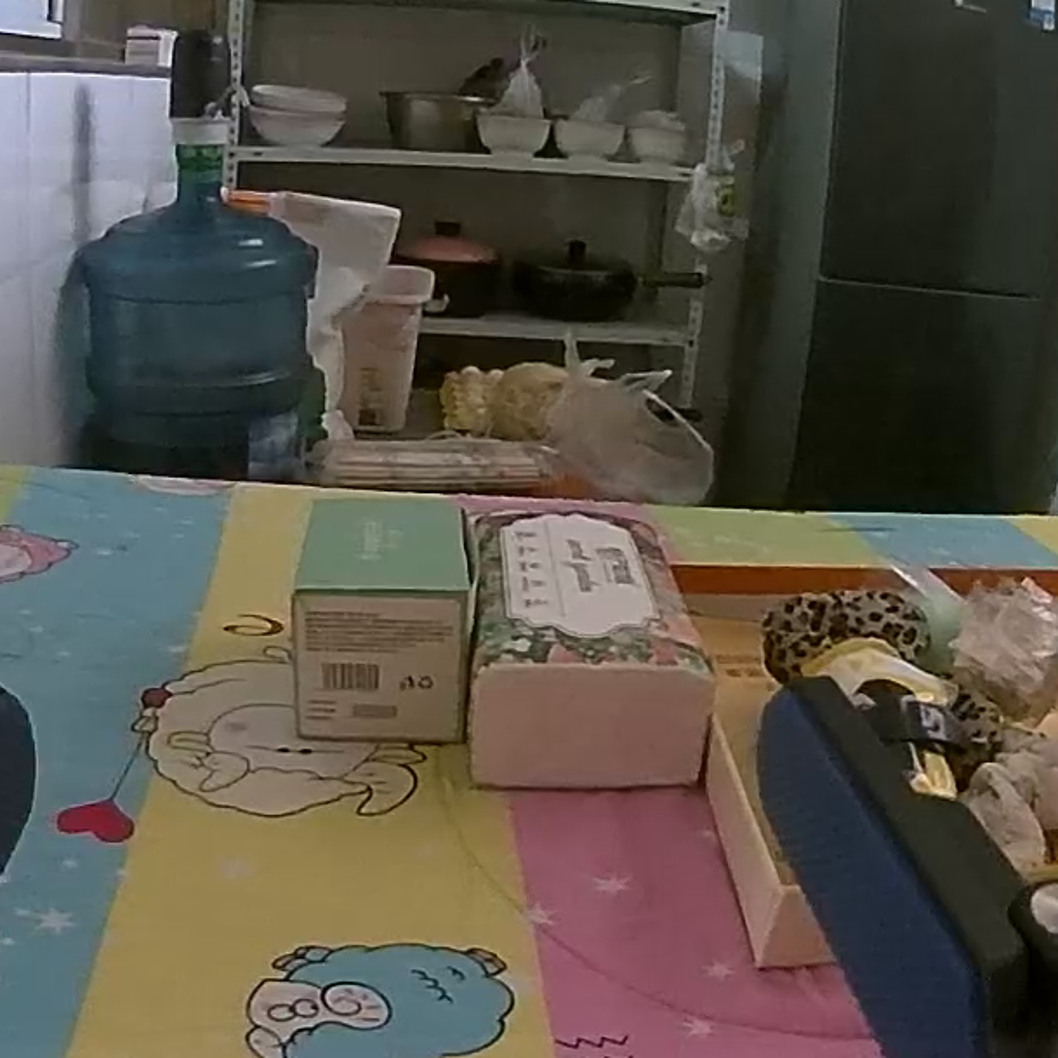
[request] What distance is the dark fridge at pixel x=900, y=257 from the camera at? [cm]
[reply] I'd estimate 197.4 cm.
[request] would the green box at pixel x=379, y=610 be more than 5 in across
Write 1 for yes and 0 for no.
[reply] 0
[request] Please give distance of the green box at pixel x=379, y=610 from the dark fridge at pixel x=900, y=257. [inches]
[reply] roughly 75.6 in
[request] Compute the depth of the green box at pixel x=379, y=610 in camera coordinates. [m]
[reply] Roughly 0.380 m.
